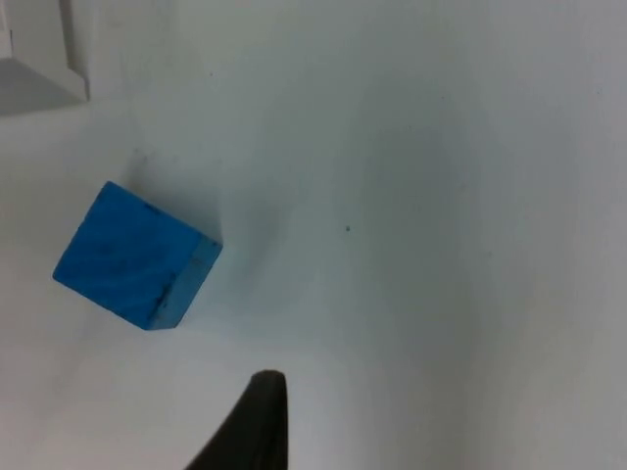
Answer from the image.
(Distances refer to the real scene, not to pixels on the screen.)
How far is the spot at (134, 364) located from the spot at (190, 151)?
11.4 cm.
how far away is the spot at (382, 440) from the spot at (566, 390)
9.4 cm.
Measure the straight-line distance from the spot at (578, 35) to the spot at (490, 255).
12.6 cm.
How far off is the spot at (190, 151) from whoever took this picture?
31.7 cm.
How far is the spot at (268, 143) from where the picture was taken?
31.6 cm.
